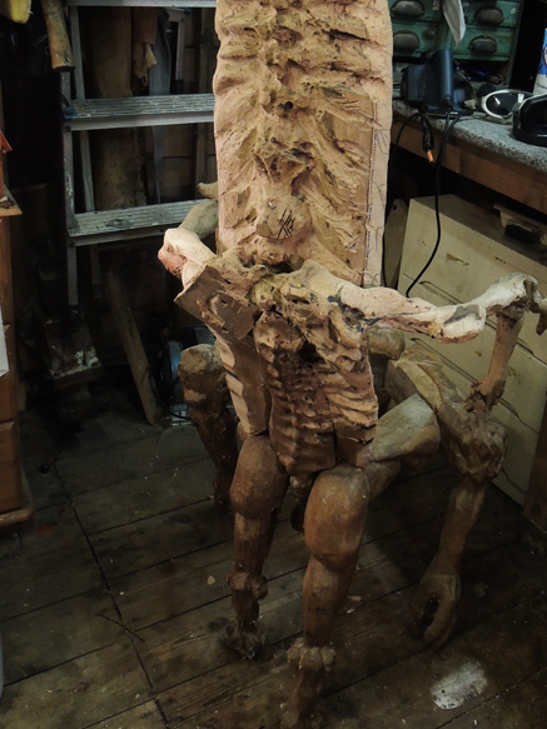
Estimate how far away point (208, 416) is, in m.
1.587
